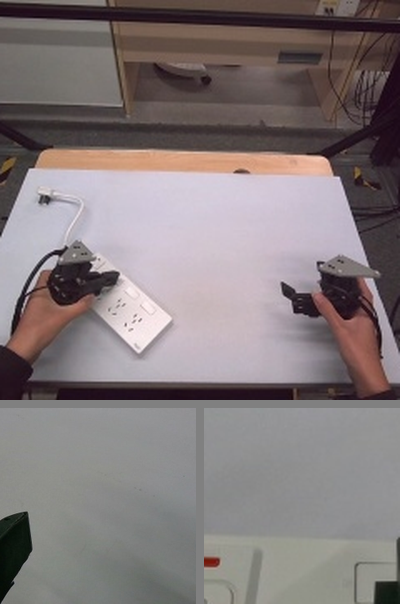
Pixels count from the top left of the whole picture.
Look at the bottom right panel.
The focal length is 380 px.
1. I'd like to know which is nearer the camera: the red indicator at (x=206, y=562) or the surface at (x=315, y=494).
The red indicator at (x=206, y=562)
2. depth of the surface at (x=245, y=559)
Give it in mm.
Approx. 119 millimetres
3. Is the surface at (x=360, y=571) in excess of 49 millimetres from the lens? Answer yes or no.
Yes
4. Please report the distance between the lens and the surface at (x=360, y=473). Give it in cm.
Approx. 16.9 centimetres
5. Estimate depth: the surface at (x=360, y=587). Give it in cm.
Approx. 11.2 centimetres
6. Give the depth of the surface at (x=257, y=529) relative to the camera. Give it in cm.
Approx. 15.6 centimetres
